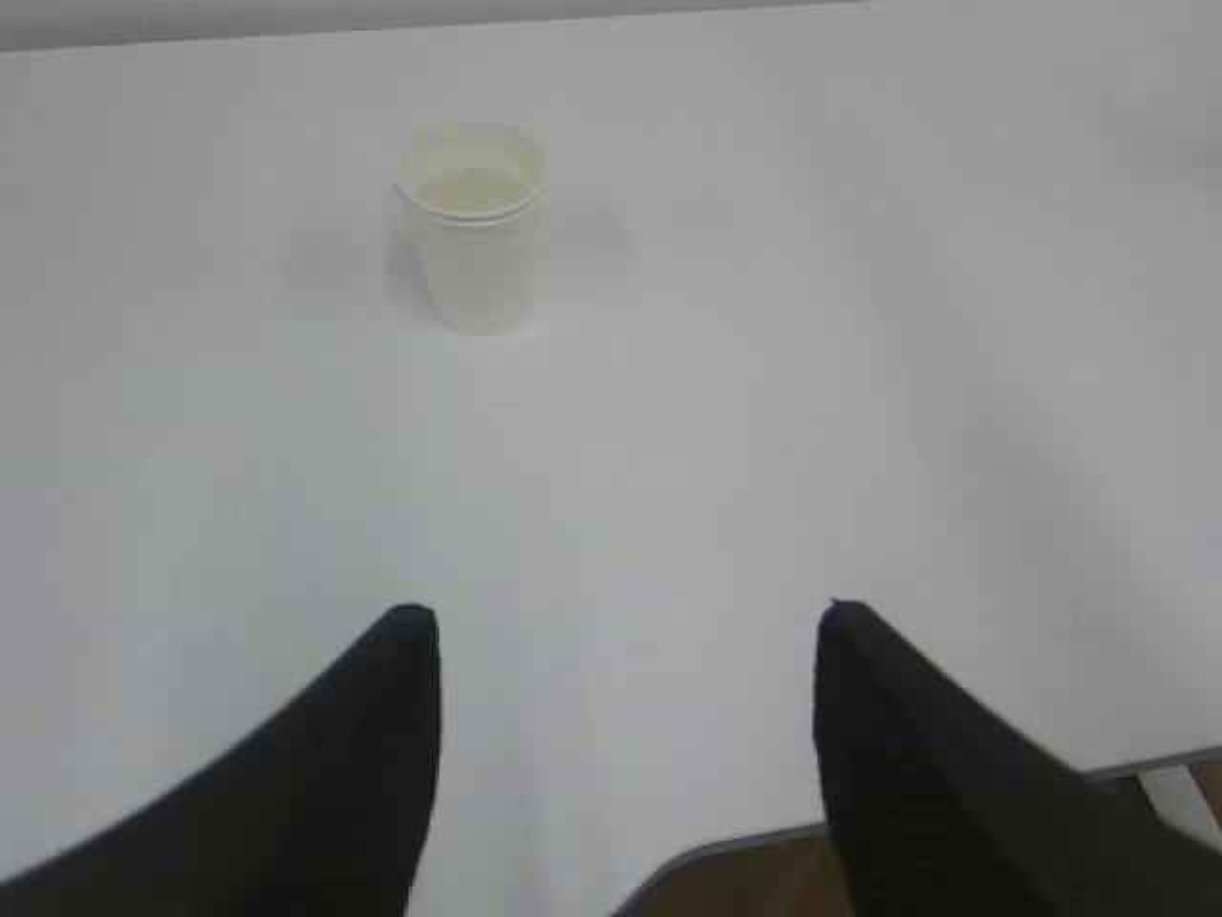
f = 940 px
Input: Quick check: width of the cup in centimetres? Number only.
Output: 5.8
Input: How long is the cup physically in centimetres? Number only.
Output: 10.1
